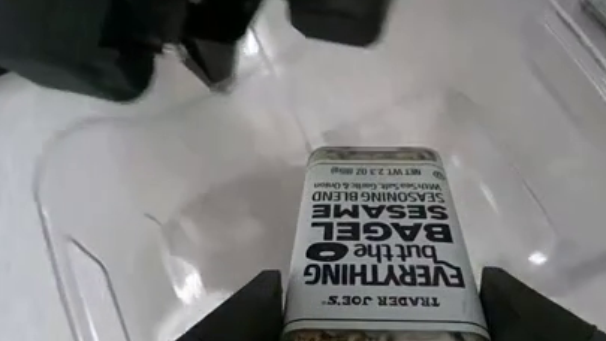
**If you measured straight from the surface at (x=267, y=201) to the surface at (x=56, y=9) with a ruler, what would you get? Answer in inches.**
~7.9 inches

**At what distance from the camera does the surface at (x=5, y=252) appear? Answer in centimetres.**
~33.4 centimetres

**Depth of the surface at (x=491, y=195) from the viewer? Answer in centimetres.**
~29.9 centimetres

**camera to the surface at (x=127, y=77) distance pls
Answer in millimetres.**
~146 millimetres

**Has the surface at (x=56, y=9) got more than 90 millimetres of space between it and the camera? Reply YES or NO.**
YES

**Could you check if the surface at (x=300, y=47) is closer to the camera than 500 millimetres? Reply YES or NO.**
YES

